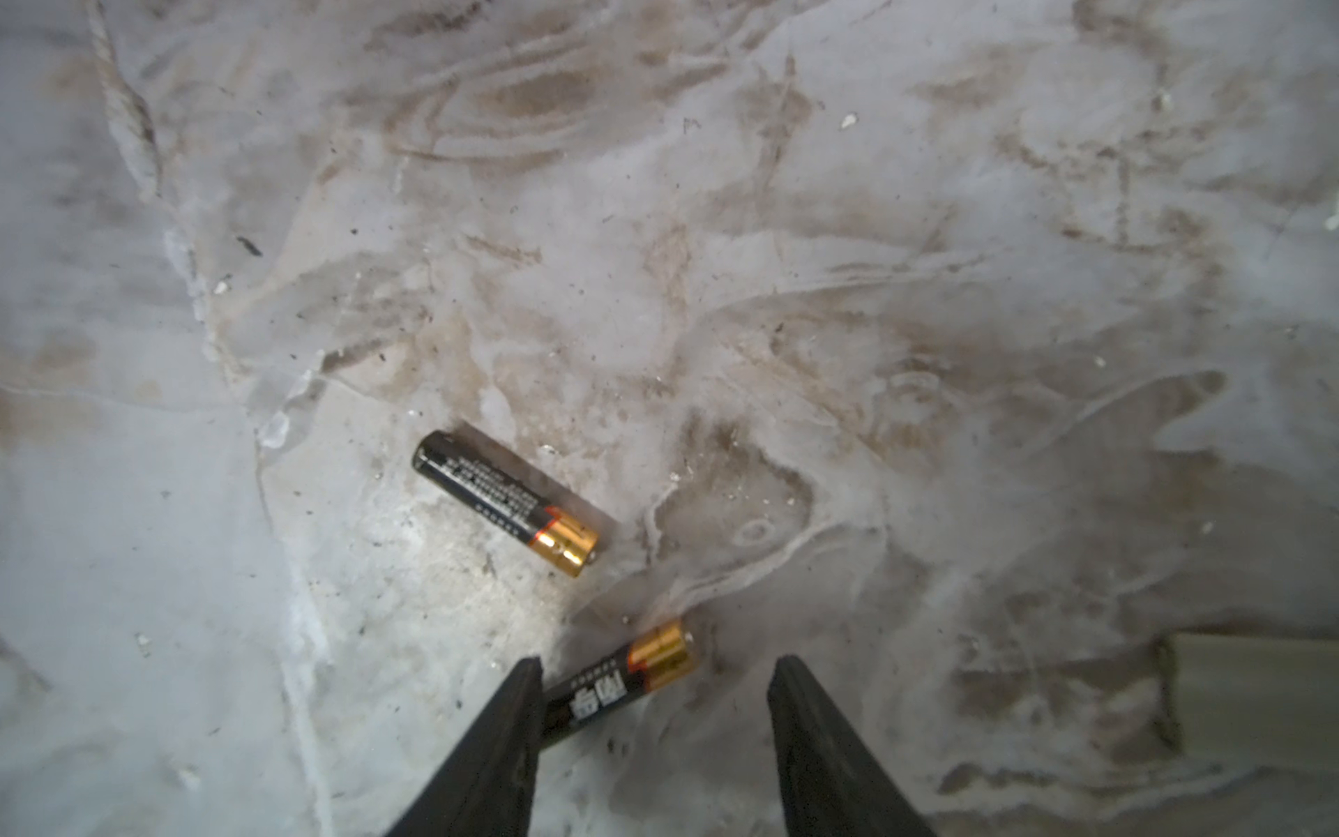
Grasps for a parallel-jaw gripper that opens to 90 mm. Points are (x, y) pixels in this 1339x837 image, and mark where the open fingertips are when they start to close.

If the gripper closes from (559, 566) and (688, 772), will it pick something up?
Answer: No

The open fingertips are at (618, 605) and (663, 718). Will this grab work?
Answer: Yes

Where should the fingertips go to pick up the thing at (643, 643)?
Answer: [[494, 775], [774, 581]]

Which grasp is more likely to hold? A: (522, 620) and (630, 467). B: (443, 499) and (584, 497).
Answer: A

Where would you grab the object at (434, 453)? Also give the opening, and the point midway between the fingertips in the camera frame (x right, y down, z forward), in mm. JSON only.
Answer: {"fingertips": [[475, 564], [550, 432]], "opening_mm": 32, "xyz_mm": [-33, 18, 106]}

